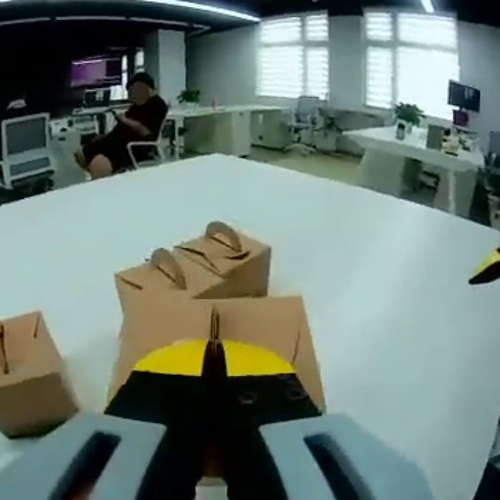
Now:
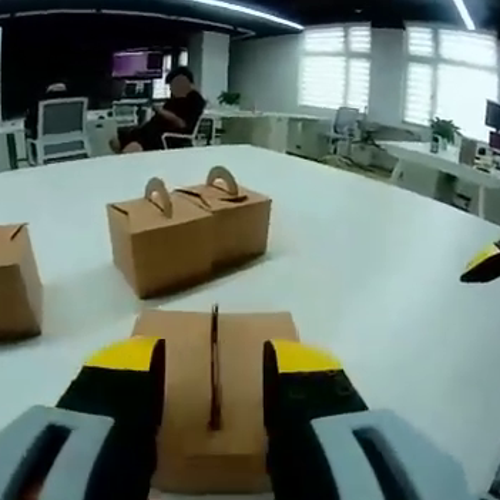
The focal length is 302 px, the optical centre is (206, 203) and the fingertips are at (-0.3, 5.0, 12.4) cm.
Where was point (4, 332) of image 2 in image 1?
[45, 421]
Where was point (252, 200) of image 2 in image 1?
[255, 252]
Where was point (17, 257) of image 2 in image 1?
[50, 362]
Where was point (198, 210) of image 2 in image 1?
[208, 274]
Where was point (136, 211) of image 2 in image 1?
[149, 285]
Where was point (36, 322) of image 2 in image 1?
[73, 404]
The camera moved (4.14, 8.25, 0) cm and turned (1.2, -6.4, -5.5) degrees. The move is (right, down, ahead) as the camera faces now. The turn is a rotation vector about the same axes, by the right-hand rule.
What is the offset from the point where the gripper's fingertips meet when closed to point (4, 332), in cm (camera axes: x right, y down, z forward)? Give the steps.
In image 1: (45, 421)
Lens distortion: too large to triangulate
Depth by eye ≈ 22.4 cm
Right of the camera ≈ -19.5 cm
Down from the camera ≈ 12.5 cm
From the fingertips = (right, down, depth) − fingertips = (-19.5, 12.5, 22.4) − (-0.3, 5.0, 12.4) = (-19.2, 7.5, 10.0) cm
Between the fingers? no
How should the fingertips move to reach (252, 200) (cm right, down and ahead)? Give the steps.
In image 1: (255, 252)
Lens distortion: small
Corrected for the turn = (255, 252) rotated by (-1.2, 6.4, 5.5) degrees = (285, 266)
Parallax in y = 266 − 200 = 66 px
Pixels from centre = 266 − 203 = 63 px
Depth = (focal length × move down − pixels from centre × move ahead) / parallax = (302 × 8.25 − 63 × 0) / 66 = (2491.5 − 0) / 66 = 2491.5 / 66 = 37.8 cm
Right of the camera = (x − centre x) × depth / focal length = (252 − 206) × 37.8 / 302 = 5.8 cm
Down from the camera = (y − centre y) × depth / focal length = (200 − 203) × 37.8 / 302 = -0.4 cm
From the fingertips = (right, down, depth) − fingertips = (5.8, -0.4, 37.8) − (-0.3, 5.0, 12.4) = (6.1, -5.4, 25.4) cm
Between the fingers? no
